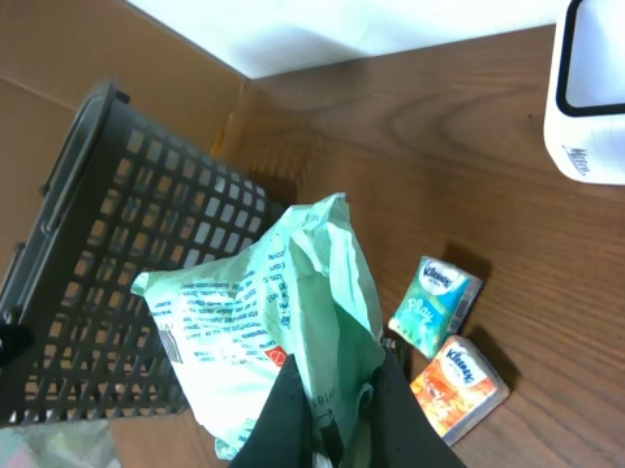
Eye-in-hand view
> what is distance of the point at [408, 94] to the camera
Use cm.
approximately 50.8 centimetres
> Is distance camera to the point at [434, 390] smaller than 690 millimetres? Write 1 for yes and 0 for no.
1
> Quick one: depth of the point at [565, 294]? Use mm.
approximately 299 millimetres
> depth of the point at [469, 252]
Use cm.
approximately 37.2 centimetres
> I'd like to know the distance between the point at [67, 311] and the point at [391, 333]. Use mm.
approximately 349 millimetres
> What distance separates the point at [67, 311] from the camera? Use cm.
approximately 46.7 centimetres
